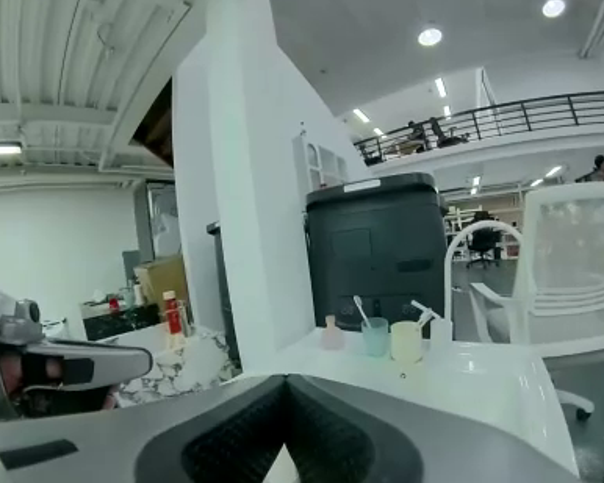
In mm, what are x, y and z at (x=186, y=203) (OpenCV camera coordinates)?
(-795, -272, 1539)

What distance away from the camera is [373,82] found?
504.5cm

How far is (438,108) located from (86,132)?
22.957 ft

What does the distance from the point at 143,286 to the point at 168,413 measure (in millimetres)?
1845

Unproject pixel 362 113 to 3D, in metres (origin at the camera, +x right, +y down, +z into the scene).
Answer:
(1.632, -3.476, 5.979)

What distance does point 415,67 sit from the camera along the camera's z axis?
4533mm

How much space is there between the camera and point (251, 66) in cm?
79.1

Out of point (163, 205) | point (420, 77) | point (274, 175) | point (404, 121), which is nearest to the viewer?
point (274, 175)

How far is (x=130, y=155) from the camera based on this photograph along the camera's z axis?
2.838m

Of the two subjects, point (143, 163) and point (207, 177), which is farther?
point (143, 163)

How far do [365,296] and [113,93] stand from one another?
2960 mm

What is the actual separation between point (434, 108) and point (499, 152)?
6.284 ft

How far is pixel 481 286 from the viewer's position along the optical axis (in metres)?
0.798

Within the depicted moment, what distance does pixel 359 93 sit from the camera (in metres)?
5.326

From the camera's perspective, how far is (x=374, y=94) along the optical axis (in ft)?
17.195

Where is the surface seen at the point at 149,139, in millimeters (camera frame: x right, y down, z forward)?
(-1951, -1359, 2637)

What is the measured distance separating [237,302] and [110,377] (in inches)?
27.93

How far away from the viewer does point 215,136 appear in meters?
0.855

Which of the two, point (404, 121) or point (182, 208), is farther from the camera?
point (404, 121)

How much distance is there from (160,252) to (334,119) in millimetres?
2974

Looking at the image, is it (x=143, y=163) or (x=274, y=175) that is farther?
(x=143, y=163)

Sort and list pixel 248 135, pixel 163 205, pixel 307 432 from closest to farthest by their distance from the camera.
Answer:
pixel 307 432, pixel 248 135, pixel 163 205

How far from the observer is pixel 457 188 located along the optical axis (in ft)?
17.142
